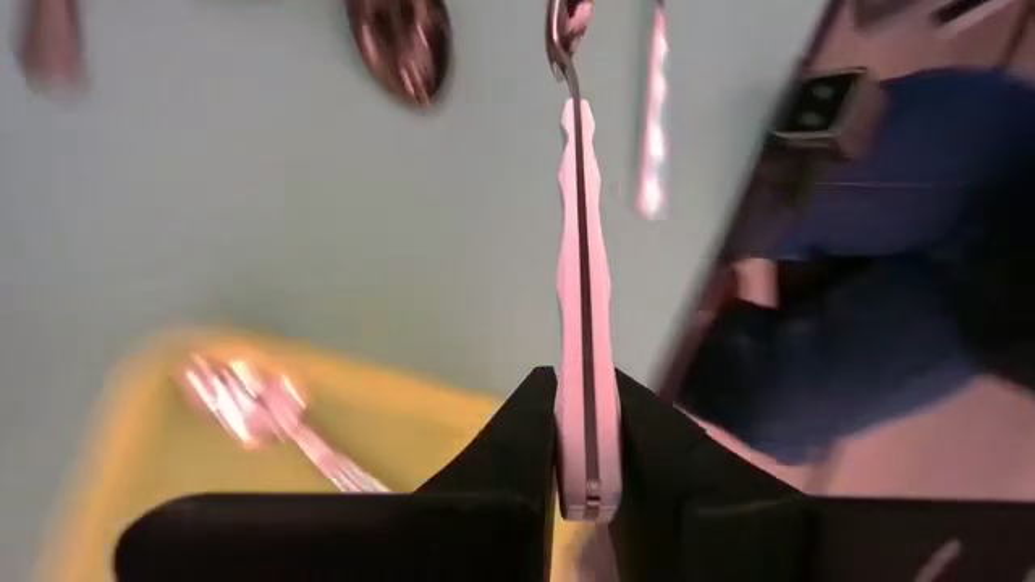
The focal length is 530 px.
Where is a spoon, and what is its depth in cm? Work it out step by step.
Position in the image: (400, 26)
Opposite edges: (361, 54), (450, 54)
Size in pixels = 450 − 361 = 89 px
Real size ≈ 4.0 cm
Depth = focal length × real size ÷ size in pixels = 530 × 4.0 ÷ 89 = 23.8 cm
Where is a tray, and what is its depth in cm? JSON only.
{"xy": [400, 422], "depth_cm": 26.3}
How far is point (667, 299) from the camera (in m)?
0.326
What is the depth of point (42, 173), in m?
0.188
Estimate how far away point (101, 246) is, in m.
0.198
